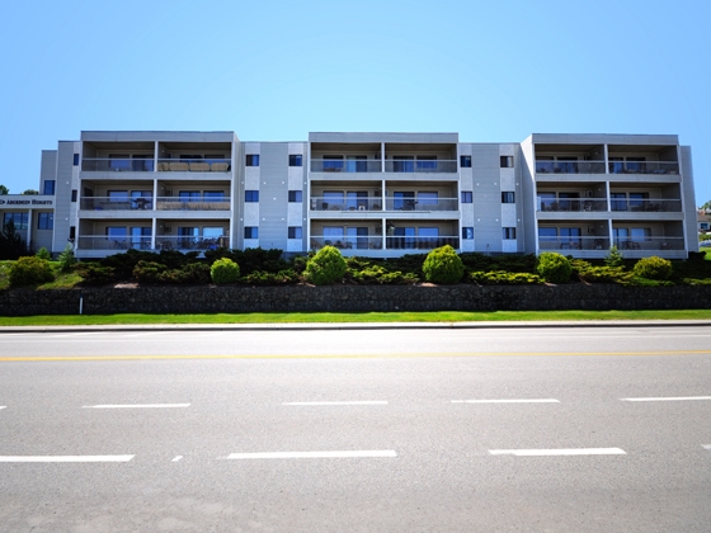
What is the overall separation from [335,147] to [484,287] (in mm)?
18317

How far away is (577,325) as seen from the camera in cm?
1941

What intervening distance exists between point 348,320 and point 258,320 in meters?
4.31

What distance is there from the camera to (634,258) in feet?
120

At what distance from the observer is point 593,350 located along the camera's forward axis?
1145 centimetres

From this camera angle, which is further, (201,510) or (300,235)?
(300,235)

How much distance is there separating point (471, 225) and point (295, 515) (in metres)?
37.0

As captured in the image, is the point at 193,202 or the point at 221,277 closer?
the point at 221,277

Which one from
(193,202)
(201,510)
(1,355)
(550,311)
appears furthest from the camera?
(193,202)

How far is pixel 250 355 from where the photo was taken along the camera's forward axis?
10.8m

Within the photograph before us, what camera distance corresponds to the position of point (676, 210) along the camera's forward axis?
1519 inches

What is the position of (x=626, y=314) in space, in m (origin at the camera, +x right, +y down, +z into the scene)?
(13.83, 2.43, 24.02)

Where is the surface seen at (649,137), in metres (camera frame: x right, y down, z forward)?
(23.90, -10.51, 38.36)

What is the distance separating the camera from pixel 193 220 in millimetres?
36845

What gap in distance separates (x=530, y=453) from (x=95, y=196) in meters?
41.2

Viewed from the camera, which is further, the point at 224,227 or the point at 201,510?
the point at 224,227

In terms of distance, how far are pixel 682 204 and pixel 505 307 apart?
73.5 feet

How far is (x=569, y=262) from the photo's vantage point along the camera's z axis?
29.1 m

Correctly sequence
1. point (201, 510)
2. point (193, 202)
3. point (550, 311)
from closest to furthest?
point (201, 510) → point (550, 311) → point (193, 202)

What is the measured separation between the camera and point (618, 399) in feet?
22.1

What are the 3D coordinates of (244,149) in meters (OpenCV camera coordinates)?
(-9.39, -9.90, 38.20)

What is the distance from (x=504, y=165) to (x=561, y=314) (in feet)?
63.4

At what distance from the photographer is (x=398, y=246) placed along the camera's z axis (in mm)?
36174
